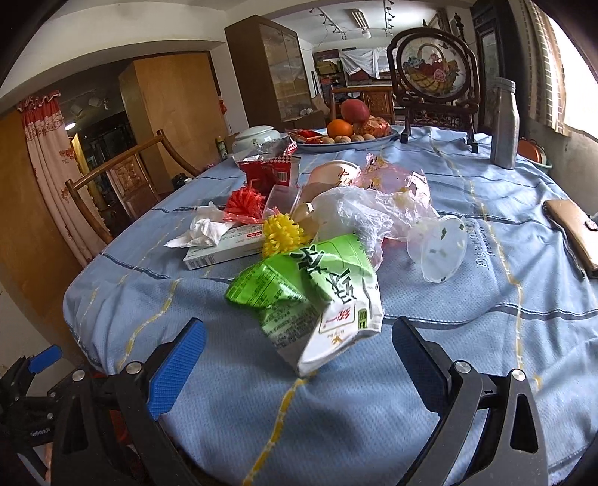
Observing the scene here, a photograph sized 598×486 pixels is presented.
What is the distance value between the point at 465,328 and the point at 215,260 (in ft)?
0.82

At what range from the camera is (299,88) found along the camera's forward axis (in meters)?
2.52

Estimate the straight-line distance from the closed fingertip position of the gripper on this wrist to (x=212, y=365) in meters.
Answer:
0.08

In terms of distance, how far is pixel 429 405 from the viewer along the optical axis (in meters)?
0.06

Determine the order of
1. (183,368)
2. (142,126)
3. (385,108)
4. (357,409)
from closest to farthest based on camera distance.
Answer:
(183,368) → (357,409) → (385,108) → (142,126)

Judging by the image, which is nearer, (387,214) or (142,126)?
(387,214)

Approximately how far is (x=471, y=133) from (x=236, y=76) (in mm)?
2518

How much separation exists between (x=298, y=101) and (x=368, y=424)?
10.566 feet

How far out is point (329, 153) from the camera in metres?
0.52

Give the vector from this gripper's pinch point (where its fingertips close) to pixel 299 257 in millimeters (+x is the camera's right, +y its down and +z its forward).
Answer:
(-2, -35, 4)

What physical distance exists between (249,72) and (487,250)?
2.68 meters

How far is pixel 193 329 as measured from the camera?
95 millimetres

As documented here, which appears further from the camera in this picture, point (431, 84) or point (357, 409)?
point (431, 84)

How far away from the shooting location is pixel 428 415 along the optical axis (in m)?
0.09

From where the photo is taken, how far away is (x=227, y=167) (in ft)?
1.97

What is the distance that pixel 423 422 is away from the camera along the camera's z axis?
3.42 inches

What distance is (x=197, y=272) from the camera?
0.24 meters

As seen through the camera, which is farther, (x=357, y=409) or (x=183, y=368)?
(x=357, y=409)

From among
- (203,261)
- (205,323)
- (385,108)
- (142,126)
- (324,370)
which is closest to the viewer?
(324,370)

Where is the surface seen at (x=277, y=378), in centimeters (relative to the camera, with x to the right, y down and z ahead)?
(-1.5, 7.8, 13.1)

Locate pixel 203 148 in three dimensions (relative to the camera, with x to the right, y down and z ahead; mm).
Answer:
(-1023, -1119, 2085)

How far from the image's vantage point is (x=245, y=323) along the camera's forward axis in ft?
0.58

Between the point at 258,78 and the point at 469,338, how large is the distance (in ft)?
8.82

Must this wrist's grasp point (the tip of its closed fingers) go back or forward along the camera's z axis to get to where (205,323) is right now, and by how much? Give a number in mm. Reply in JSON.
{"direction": "forward", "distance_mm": 50}

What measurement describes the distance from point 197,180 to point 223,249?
1.386 ft

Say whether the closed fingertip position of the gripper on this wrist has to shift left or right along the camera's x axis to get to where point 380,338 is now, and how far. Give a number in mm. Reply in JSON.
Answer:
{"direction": "right", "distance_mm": 55}

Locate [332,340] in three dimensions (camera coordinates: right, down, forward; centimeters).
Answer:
(1.6, 4.4, 11.3)
